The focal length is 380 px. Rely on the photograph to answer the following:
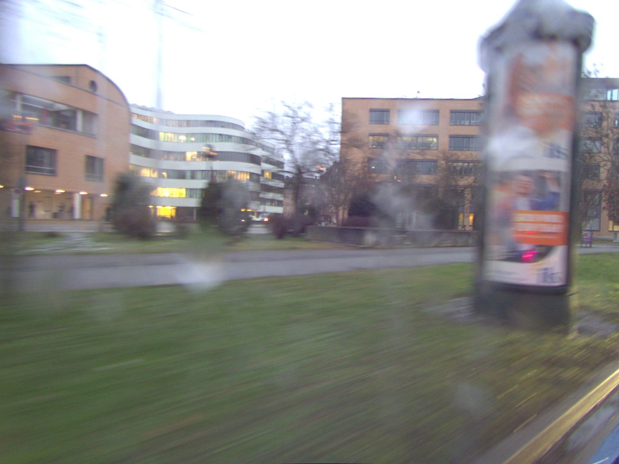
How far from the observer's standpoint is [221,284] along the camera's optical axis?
6.83 metres

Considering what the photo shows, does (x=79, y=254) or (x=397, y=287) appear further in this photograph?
(x=79, y=254)

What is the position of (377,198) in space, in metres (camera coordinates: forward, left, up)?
(27.12, -4.87, 2.27)

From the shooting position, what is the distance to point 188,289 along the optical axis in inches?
244

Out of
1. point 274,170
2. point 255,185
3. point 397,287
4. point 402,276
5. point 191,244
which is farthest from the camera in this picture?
point 255,185

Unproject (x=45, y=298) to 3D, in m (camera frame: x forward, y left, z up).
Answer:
(4.95, 3.28, -0.80)

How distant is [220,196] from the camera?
19298mm

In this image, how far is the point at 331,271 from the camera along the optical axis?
8763 mm

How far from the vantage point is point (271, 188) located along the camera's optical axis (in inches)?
769

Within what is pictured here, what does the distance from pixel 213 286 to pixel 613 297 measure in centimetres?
748

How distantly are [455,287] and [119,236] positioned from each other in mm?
12930

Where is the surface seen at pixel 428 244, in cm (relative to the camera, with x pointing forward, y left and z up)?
(1958, -616, -60)

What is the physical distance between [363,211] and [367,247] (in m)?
9.97

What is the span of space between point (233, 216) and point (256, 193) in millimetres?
2170

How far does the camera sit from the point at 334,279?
7.83 metres

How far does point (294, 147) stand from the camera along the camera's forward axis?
20355 millimetres

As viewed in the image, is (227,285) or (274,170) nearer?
(227,285)

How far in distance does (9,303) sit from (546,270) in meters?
12.2

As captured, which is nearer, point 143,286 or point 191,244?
point 143,286

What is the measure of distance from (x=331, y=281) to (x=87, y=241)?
33.8 feet

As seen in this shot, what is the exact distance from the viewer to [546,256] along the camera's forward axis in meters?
15.7

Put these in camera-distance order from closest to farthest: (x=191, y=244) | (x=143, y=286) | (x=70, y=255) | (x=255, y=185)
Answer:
(x=143, y=286) < (x=70, y=255) < (x=191, y=244) < (x=255, y=185)

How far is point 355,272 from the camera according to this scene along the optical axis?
880 cm
